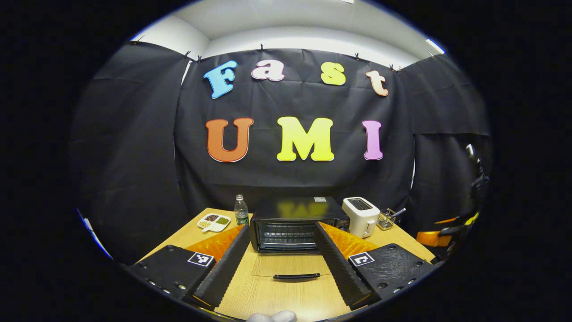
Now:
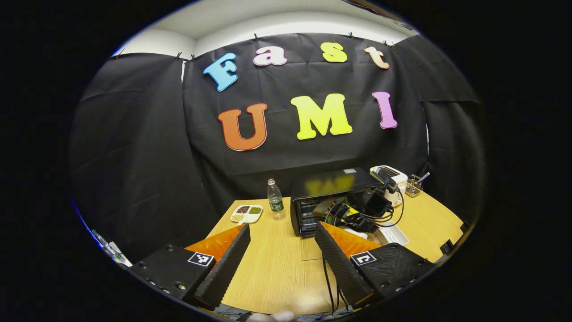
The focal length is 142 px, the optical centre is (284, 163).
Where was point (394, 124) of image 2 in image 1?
[379, 156]
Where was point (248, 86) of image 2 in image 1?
[240, 98]
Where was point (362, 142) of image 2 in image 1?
[342, 171]
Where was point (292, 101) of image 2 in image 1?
[279, 120]
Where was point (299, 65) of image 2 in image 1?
[295, 83]
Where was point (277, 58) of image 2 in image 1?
[275, 73]
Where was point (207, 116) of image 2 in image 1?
[196, 121]
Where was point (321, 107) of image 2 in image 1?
[306, 130]
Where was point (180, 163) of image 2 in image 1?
[162, 162]
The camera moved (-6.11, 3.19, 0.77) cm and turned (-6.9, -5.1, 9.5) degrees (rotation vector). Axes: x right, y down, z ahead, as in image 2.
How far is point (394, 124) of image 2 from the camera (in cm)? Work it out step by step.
Same point in image 1: (379, 156)
Lens distortion: too large to triangulate
Estimated depth ≈ 69.7 cm
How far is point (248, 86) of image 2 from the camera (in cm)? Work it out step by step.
Same point in image 1: (240, 98)
Lens distortion: too large to triangulate
Estimated depth ≈ 72.9 cm
